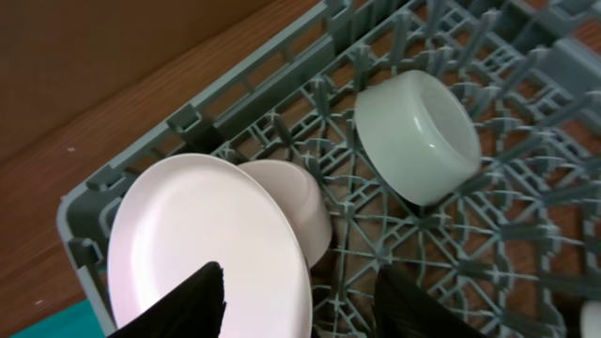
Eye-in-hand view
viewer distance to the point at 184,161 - 0.234m
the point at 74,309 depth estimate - 0.343m
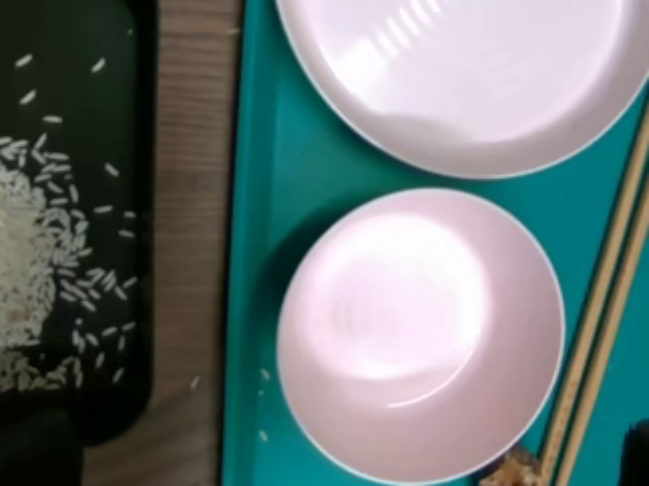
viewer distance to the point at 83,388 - 0.283m
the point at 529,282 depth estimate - 0.278m
